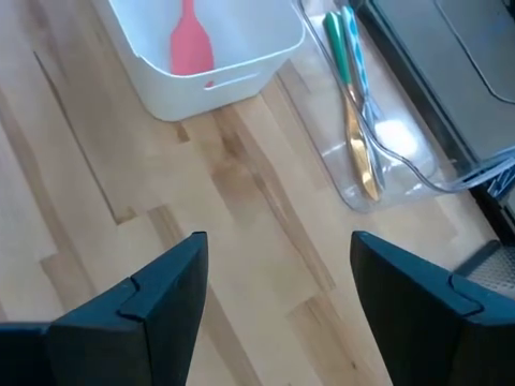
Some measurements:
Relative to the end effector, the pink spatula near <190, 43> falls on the left.
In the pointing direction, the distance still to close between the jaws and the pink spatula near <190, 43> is 25.0 cm.
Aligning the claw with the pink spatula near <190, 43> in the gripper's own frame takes 7.0 cm left and 6.9 cm up.
